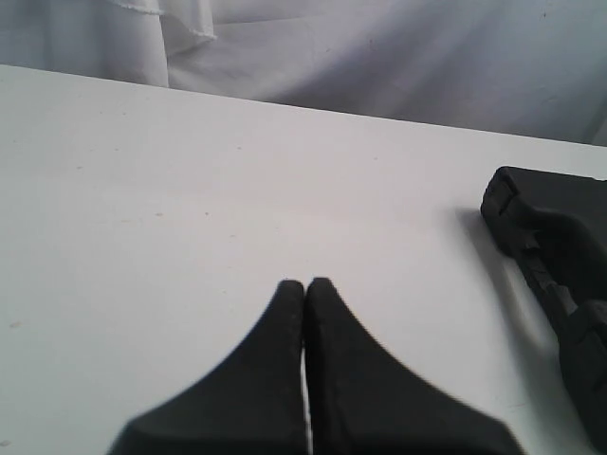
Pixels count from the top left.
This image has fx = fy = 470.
Prompt: Find the depth of the surface at x=397, y=100.
Response: 86.1 centimetres.

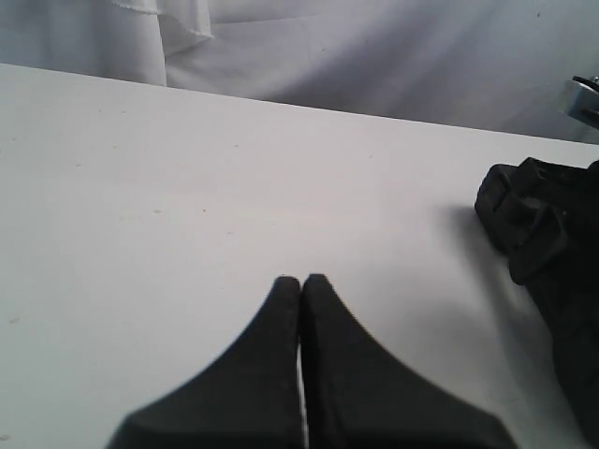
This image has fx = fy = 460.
Prompt: Find the depth of the surface at x=520, y=421.
Response: 29.4 centimetres.

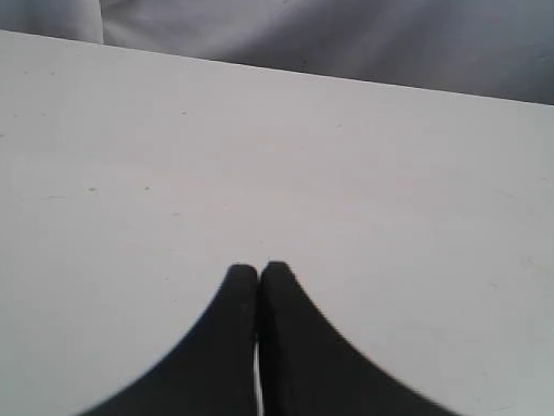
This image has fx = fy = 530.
Prompt: Find the depth of the surface at x=495, y=300.
Response: 38.7 centimetres.

